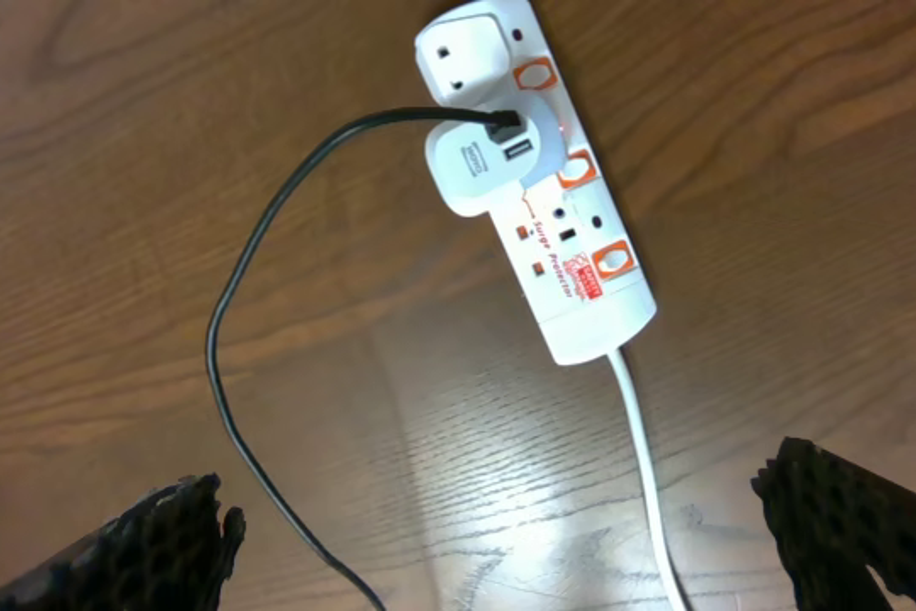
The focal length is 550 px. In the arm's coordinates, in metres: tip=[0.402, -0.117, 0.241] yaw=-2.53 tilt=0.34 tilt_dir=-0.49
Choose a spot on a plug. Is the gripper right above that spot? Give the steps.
Plug: pixel (463, 53)
Spot straight below the gripper: (536, 314)
Error right in the picture ≈ -0.041 m
Error up in the picture ≈ 0.142 m
Picture right, in the arm's axes = (cos(yaw), sin(yaw)) = (cos(-2.53), sin(-2.53)) = (-0.819, -0.574)
Picture up, in the arm's axes = (-sin(yaw), cos(yaw)) = (0.574, -0.819)
Move = error right × picture right + error up × picture up = -0.041 × (-0.819, -0.574) + 0.142 × (0.574, -0.819) = (0.115, -0.093) m
Target = tip + move = (0.402, -0.117) + (0.115, -0.093) = (0.517, -0.210) m
Length of the move = √(0.115² + (-0.093)²) = 0.148 m
Lined up (within 0.02 m)? 0.148 ≥ 0.02, so no
